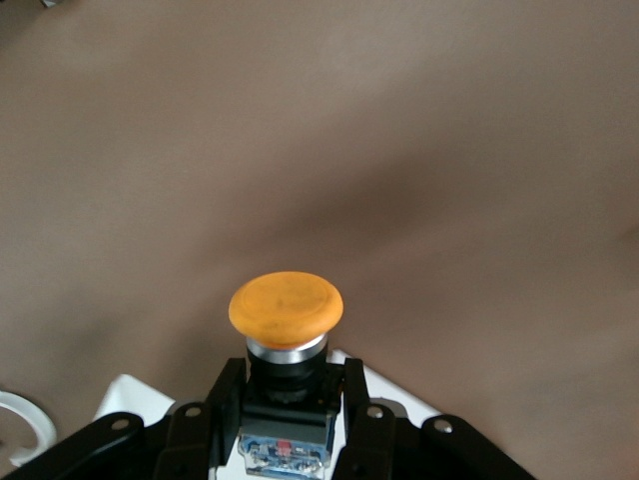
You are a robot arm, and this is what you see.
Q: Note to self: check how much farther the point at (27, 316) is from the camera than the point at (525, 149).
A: 20.4 centimetres.
